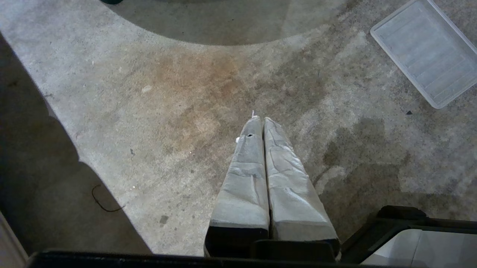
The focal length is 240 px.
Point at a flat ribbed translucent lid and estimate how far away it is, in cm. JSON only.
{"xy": [425, 52], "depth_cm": 61.5}
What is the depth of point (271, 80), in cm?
62.0
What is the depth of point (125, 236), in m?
0.58
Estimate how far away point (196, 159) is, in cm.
60.2
